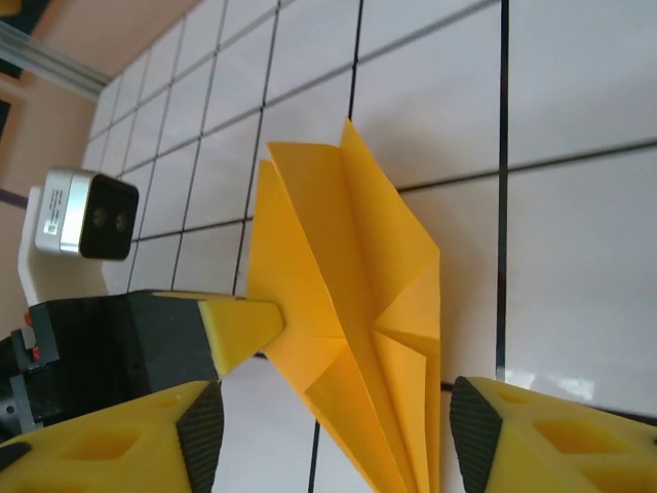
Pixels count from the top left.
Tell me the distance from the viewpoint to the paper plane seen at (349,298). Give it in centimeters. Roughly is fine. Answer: 17 centimeters
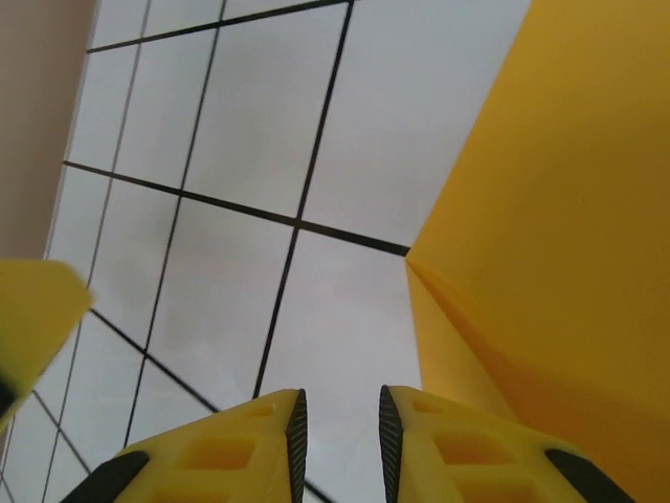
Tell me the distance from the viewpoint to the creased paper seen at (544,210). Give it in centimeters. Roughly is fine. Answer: 12 centimeters
